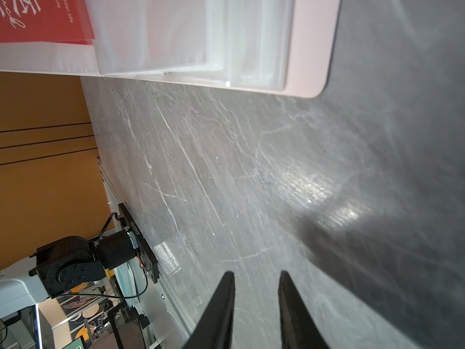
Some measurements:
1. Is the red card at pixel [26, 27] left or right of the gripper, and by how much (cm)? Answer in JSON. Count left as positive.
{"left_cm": 25.0}
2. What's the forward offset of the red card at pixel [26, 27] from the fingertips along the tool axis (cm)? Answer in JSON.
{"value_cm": 18.8}
